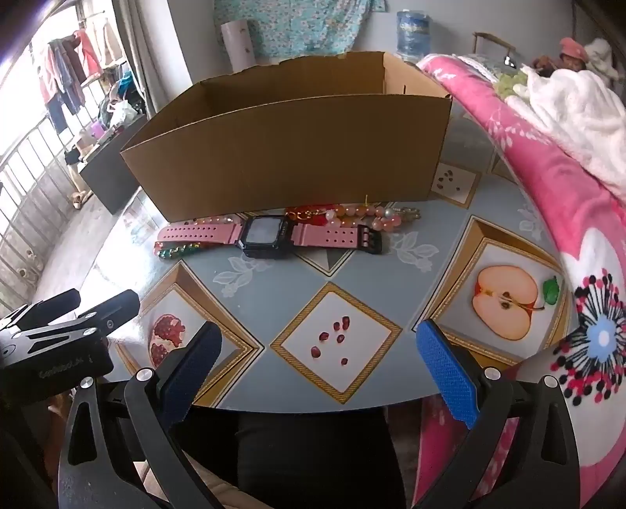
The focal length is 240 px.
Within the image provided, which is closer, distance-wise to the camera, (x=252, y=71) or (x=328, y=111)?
(x=328, y=111)

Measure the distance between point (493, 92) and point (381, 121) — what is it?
44.4 cm

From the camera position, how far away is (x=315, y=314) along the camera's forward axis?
13.1 centimetres

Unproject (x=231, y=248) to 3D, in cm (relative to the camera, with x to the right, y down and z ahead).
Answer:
(-6.4, -0.7, 16.6)

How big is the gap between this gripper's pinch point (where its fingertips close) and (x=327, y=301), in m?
0.014

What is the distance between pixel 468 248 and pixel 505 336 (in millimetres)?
64

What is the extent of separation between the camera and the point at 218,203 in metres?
0.180

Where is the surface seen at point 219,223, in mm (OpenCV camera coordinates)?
(-83, -28, 185)

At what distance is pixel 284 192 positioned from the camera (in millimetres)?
170

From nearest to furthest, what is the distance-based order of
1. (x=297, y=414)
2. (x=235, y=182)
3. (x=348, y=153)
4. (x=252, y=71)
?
(x=297, y=414) → (x=348, y=153) → (x=235, y=182) → (x=252, y=71)

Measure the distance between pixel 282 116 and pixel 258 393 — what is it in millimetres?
151

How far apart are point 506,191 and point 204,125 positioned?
0.249m

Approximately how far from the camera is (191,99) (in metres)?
0.197

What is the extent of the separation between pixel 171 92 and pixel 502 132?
1886 millimetres

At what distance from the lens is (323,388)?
0.353 ft

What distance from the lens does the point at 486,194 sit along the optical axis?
16.9 centimetres

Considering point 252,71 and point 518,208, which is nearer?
point 518,208

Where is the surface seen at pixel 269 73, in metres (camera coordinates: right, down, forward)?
(-0.064, -0.234, 0.234)

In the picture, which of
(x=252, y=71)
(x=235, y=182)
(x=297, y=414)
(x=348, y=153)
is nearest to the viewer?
(x=297, y=414)

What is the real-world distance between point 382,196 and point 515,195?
13.7cm

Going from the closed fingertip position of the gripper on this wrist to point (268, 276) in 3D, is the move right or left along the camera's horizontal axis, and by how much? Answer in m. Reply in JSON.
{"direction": "left", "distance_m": 0.034}

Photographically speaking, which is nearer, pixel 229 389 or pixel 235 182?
pixel 229 389

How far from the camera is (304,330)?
0.126m

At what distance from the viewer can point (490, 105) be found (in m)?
0.260

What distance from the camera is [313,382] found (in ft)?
0.361

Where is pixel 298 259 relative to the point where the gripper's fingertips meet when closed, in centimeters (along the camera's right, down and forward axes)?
(-1.5, -3.6, 2.4)

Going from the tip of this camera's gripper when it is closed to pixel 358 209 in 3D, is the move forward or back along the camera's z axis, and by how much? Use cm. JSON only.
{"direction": "forward", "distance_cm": 4.2}
